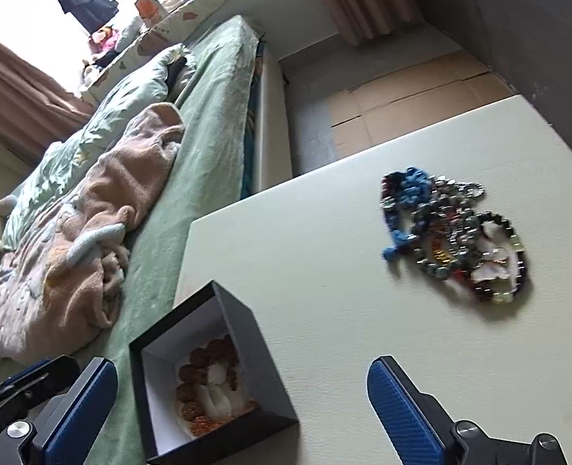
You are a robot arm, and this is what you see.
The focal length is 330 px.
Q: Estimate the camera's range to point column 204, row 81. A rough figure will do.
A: 84 centimeters.
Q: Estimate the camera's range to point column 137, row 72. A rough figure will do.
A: 92 centimeters.
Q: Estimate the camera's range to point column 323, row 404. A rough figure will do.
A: 21 centimeters.
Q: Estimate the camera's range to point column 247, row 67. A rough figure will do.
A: 98 centimeters.
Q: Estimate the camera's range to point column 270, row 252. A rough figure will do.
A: 32 centimeters.
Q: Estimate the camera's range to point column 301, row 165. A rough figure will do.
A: 114 centimeters.
